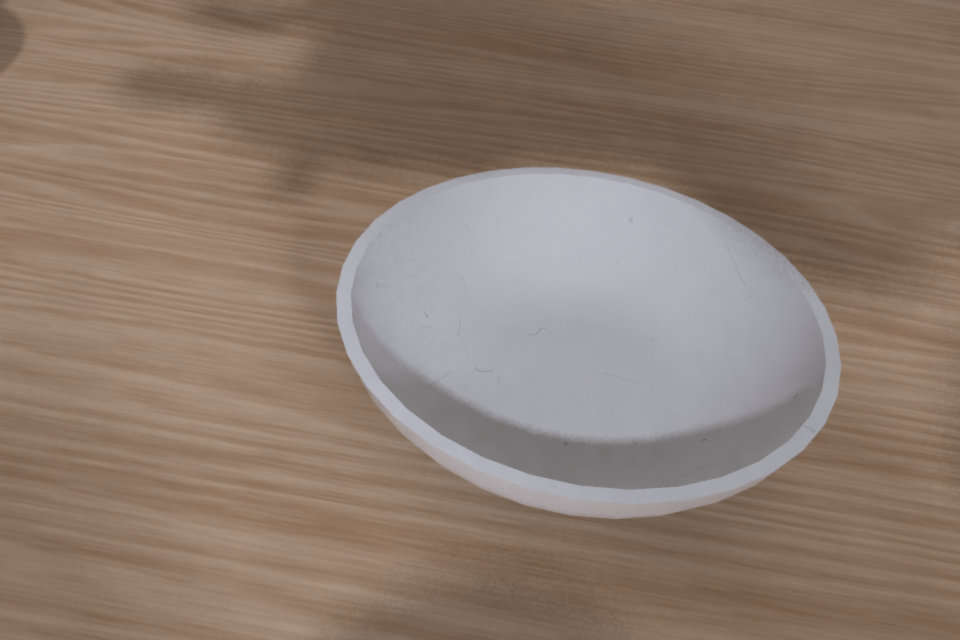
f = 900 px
From the bowl near (x=587, y=341) to pixel (x=807, y=258) it is 0.083 meters.
From pixel (x=180, y=341) to pixel (x=447, y=580) it is 0.088 meters.
From pixel (x=893, y=70) to pixel (x=309, y=194) it is 0.248 meters.
From pixel (x=687, y=499) to pixel (x=197, y=14) it is 0.281 meters.
